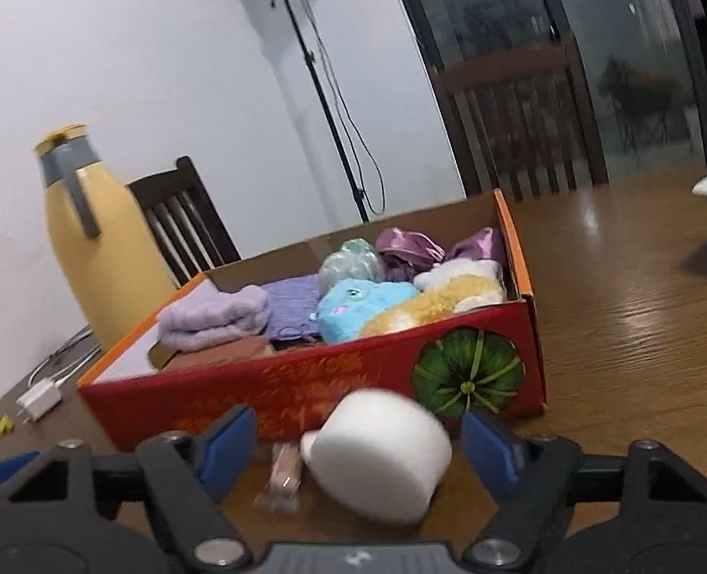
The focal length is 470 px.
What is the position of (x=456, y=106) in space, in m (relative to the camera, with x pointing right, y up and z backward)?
(0.264, 0.469, -1.137)

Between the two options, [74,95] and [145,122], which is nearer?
[74,95]

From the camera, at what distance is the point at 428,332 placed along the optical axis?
0.224 metres

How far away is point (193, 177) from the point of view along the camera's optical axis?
1201mm

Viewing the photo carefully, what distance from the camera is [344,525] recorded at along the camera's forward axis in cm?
21.2

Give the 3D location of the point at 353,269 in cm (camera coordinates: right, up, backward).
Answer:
(0.0, 1.5, -40.2)

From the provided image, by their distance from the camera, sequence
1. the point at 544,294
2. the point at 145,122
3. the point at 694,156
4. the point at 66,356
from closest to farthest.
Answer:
the point at 544,294 < the point at 66,356 < the point at 145,122 < the point at 694,156

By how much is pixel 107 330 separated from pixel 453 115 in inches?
37.95

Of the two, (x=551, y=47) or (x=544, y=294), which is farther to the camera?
(x=551, y=47)

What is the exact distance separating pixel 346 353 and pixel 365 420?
5.2cm

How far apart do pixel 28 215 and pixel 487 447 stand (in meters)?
0.939

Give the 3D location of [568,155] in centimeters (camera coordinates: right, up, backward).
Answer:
(58.2, 36.1, -114.9)

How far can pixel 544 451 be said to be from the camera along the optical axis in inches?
3.46

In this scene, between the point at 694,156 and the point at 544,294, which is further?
the point at 694,156

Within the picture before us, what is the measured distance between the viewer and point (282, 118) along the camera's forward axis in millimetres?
1860

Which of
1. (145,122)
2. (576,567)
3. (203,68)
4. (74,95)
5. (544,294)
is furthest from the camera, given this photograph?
(203,68)

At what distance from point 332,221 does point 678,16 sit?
1804mm

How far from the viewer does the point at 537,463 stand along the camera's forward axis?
8.2 centimetres

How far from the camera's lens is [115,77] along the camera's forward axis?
1008mm

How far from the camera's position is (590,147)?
3.377ft

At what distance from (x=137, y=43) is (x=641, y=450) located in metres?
1.415

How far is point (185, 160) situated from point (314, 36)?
0.877m

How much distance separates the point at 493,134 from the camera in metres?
1.183
